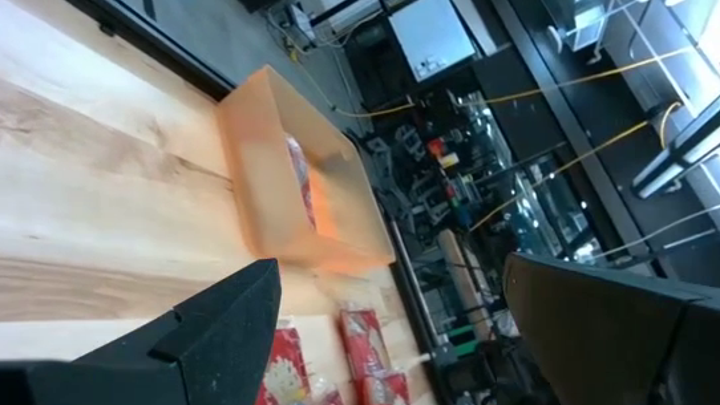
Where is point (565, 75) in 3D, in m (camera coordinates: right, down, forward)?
(1.839, -1.144, 3.872)

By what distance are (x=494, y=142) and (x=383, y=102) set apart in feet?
3.389

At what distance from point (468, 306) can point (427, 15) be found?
2359 mm

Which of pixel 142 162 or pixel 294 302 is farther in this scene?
pixel 294 302

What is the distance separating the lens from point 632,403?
0.208 ft

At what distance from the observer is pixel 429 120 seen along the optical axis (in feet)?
11.987

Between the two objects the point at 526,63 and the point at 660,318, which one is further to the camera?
the point at 526,63

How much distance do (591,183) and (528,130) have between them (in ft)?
2.239

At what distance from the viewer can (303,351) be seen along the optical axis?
40.6cm

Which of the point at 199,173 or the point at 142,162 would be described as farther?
the point at 199,173

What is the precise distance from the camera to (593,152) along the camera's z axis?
3677 mm

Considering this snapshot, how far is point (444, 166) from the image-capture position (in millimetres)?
3568

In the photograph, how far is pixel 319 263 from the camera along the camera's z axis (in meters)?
0.485

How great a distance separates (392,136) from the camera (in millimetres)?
3797

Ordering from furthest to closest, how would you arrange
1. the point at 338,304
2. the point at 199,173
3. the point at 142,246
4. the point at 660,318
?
the point at 338,304
the point at 199,173
the point at 142,246
the point at 660,318

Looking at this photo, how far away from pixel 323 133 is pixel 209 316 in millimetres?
496

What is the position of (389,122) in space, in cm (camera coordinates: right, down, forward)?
(26.2, -70.7, 382.8)

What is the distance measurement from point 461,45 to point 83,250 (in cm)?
347.1

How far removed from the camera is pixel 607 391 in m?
0.069

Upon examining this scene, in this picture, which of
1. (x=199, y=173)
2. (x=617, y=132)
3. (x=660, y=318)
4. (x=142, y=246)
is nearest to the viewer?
(x=660, y=318)

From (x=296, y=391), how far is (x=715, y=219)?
4.272 m

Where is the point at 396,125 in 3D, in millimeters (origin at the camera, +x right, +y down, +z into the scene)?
(320, -680, 3812)

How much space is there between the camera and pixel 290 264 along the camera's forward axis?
0.449 metres
